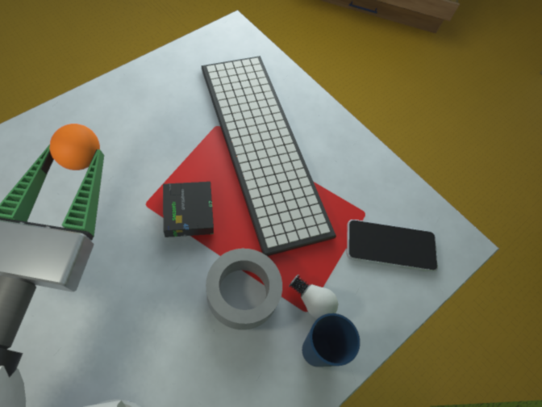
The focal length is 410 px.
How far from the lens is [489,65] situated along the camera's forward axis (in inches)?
84.39

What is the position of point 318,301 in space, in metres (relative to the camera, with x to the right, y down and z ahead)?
(0.070, 0.146, 0.619)

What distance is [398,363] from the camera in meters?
1.411

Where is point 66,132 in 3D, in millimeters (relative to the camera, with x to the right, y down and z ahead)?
(-252, -88, 494)

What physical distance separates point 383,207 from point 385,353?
0.254m

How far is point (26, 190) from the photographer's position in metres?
0.485

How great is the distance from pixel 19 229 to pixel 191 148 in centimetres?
37.1

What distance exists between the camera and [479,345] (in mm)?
1475

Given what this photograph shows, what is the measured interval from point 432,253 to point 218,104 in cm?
48.0

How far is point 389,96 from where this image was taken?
196.9 centimetres

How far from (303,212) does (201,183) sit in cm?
18.4

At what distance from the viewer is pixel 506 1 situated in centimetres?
240.3

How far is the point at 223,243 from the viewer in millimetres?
692

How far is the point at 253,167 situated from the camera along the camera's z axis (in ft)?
2.456

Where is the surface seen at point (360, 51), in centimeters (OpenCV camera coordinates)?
(44.3, -75.9, 208.8)

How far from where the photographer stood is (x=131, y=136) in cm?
77.0

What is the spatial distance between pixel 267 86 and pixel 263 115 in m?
0.075

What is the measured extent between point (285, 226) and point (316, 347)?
198 millimetres
